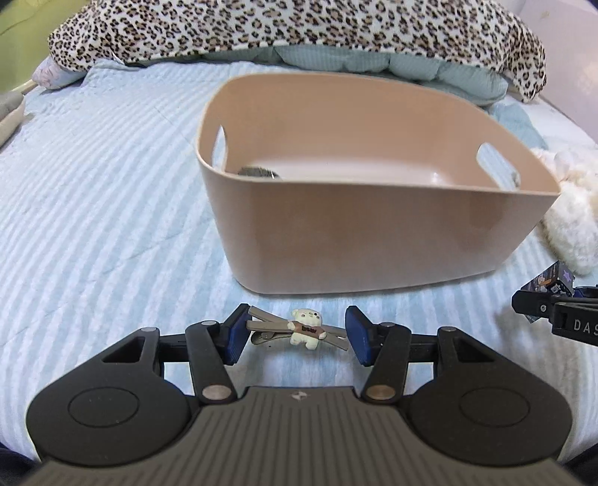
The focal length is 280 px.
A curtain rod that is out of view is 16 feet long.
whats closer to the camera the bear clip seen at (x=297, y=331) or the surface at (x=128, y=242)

the bear clip seen at (x=297, y=331)

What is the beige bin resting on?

A bed

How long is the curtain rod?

16 feet

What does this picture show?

A robot gripper holds a small clip with a bear figure on it, in front of a beige bin on a bed with striped bedding.

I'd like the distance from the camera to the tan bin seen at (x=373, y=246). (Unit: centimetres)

approximately 16.0 cm

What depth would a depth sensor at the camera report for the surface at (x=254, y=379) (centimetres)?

approximately 16.6 cm

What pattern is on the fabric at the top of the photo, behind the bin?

It has a leopard-spot print.

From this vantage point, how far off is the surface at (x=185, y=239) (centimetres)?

approximately 23.2 cm

